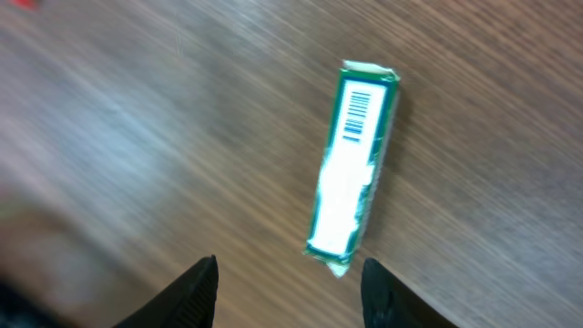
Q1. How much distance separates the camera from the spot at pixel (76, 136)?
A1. The depth is 8.1 in.

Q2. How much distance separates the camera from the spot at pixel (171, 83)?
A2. The depth is 7.1 in.

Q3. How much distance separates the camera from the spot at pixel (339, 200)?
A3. The depth is 5.6 in.

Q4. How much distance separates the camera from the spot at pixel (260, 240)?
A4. The depth is 7.6 in.

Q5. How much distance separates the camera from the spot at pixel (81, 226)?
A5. The depth is 8.9 in.

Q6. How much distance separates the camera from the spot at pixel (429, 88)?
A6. The depth is 5.9 in.

